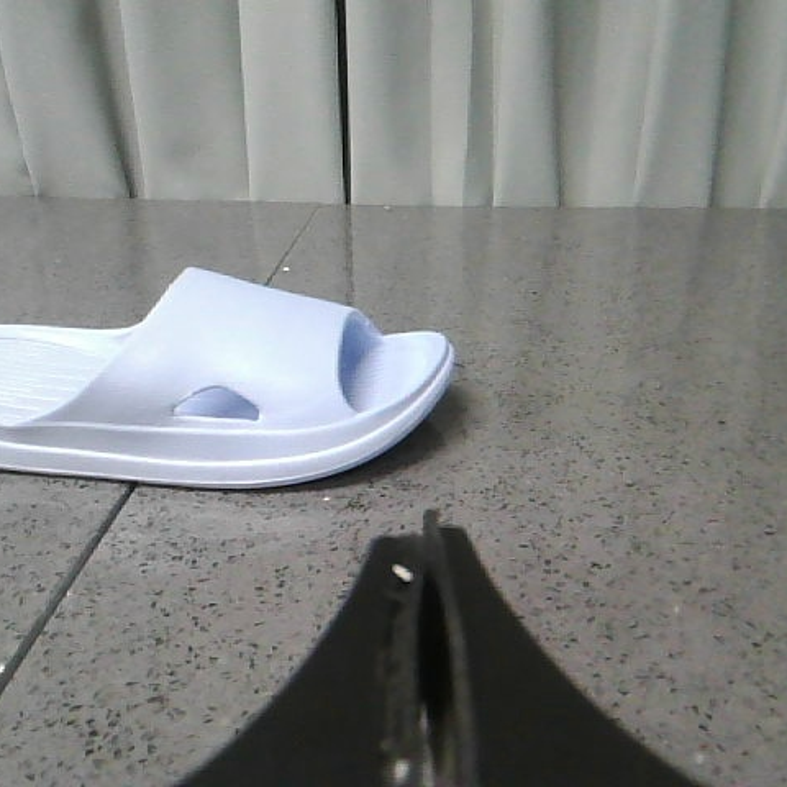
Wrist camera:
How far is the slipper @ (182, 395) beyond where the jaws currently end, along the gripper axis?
176 mm.
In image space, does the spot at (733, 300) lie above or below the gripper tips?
Above.
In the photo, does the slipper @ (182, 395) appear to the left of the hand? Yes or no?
Yes.
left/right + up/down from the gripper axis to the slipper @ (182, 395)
Left: 86 mm; down: 40 mm.
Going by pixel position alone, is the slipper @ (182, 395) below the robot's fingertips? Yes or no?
No.
